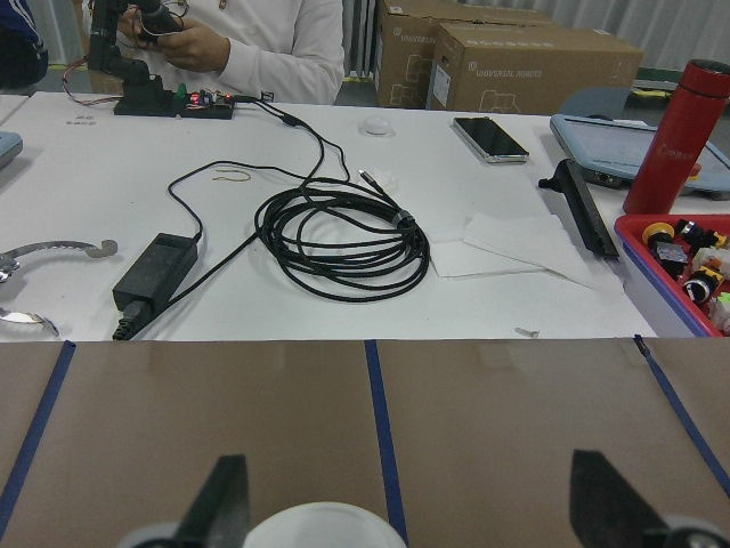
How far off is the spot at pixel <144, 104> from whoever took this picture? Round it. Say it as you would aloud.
Ninety-one centimetres.
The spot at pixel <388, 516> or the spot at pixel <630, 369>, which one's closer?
The spot at pixel <388, 516>.
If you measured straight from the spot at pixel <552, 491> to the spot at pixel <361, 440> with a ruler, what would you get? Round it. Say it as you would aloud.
Thirteen centimetres.
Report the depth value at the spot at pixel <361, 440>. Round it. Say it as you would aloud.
Thirty-seven centimetres.
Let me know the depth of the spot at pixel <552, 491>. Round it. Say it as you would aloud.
Thirty-six centimetres.
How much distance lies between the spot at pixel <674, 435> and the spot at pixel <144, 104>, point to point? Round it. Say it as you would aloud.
Ninety centimetres.
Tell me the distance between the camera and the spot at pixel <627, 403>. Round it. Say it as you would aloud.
Forty-two centimetres.
